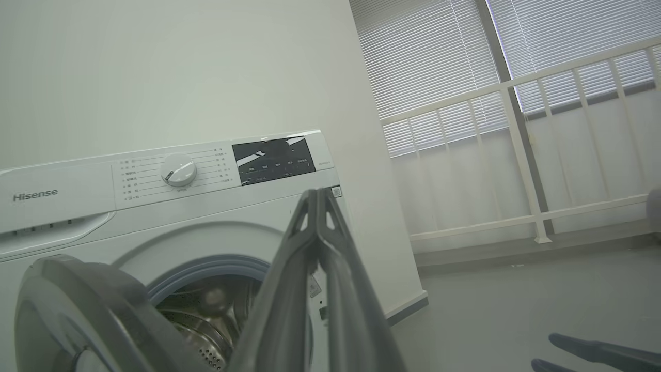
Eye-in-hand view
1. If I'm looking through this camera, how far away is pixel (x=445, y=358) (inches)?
35.2in
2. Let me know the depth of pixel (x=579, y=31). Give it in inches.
51.6in
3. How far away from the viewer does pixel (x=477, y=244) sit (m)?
1.683m
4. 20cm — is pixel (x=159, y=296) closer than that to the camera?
no
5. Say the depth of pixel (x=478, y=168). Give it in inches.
64.2in
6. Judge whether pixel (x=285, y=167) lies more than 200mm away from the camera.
yes
